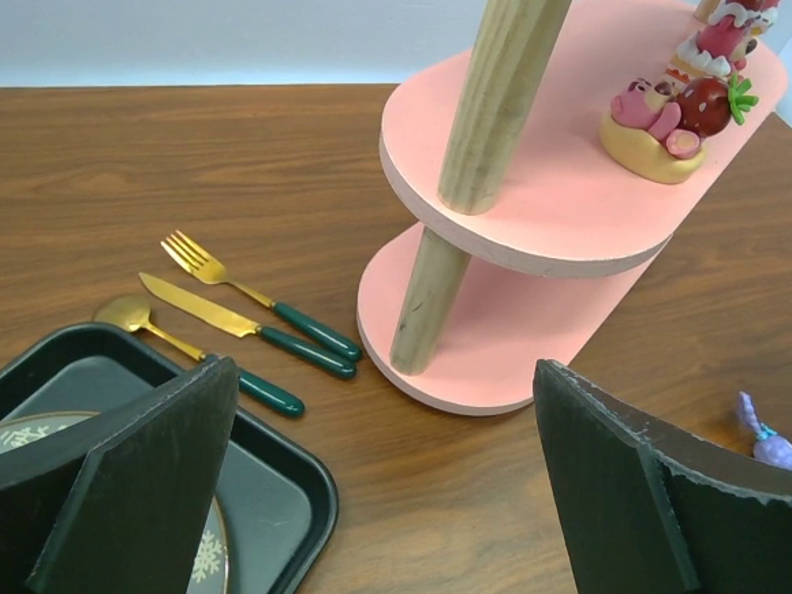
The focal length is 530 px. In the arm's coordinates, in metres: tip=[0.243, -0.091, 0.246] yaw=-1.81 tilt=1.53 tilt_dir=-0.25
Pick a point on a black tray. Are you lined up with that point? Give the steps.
Black tray: at (276, 490)
Spot straight below the gripper: (344, 563)
Offset right in the image: about -0.047 m
Offset up in the image: about 0.041 m
Image right, in the arm's axes = (cos(yaw), sin(yaw)) = (cos(-1.81), sin(-1.81)) = (-0.237, -0.972)
Image up, in the arm's axes = (-sin(yaw), cos(yaw)) = (0.972, -0.237)
Move = offset right * image right + offset up * image up = -0.047 * (-0.237, -0.972) + 0.041 * (0.972, -0.237) = (0.051, 0.036) m
Goal = tip + move = (0.243, -0.091) + (0.051, 0.036) = (0.294, -0.055) m
Distance to move = sqrt(0.051^2 + 0.036^2) = 0.062 m
Lined up (within 0.02 m)? 0.062 >= 0.02, so no
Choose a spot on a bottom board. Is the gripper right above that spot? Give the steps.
Bottom board: at (512, 318)
Spot straight below the gripper: (344, 563)
Offset right in the image: about 0.121 m
Offset up in the image: about 0.176 m
Image right, in the arm's axes = (cos(yaw), sin(yaw)) = (cos(-1.81), sin(-1.81)) = (-0.237, -0.972)
Image up, in the arm's axes = (-sin(yaw), cos(yaw)) = (0.972, -0.237)
Move = offset right * image right + offset up * image up = 0.121 * (-0.237, -0.972) + 0.176 * (0.972, -0.237) = (0.142, -0.159) m
Goal = tip + move = (0.243, -0.091) + (0.142, -0.159) = (0.385, -0.250) m
Distance to move = sqrt(0.142^2 + (-0.159)^2) = 0.213 m
Lined up (within 0.02 m)? 0.213 >= 0.02, so no
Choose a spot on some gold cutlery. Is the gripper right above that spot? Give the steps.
Gold cutlery: at (185, 251)
Spot straight below the gripper: (344, 563)
Offset right in the image: about -0.152 m
Offset up in the image: about 0.233 m
Image right, in the arm's axes = (cos(yaw), sin(yaw)) = (cos(-1.81), sin(-1.81)) = (-0.237, -0.972)
Image up, in the arm's axes = (-sin(yaw), cos(yaw)) = (0.972, -0.237)
Move = offset right * image right + offset up * image up = -0.152 * (-0.237, -0.972) + 0.233 * (0.972, -0.237) = (0.263, 0.093) m
Goal = tip + move = (0.243, -0.091) + (0.263, 0.093) = (0.506, 0.002) m
Distance to move = sqrt(0.263^2 + 0.093^2) = 0.279 m
Lined up (within 0.02 m)? 0.279 >= 0.02, so no
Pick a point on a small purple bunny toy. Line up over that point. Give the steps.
Small purple bunny toy: at (774, 449)
Spot straight below the gripper: (344, 563)
Offset right in the image: about 0.317 m
Offset up in the image: about 0.078 m
Image right, in the arm's axes = (cos(yaw), sin(yaw)) = (cos(-1.81), sin(-1.81)) = (-0.237, -0.972)
Image up, in the arm's axes = (-sin(yaw), cos(yaw)) = (0.972, -0.237)
Move = offset right * image right + offset up * image up = 0.317 * (-0.237, -0.972) + 0.078 * (0.972, -0.237) = (0.001, -0.327) m
Goal = tip + move = (0.243, -0.091) + (0.001, -0.327) = (0.244, -0.418) m
Distance to move = sqrt(0.001^2 + (-0.327)^2) = 0.327 m
Lined up to begin with (within 0.02 m)? 0.327 >= 0.02, so no
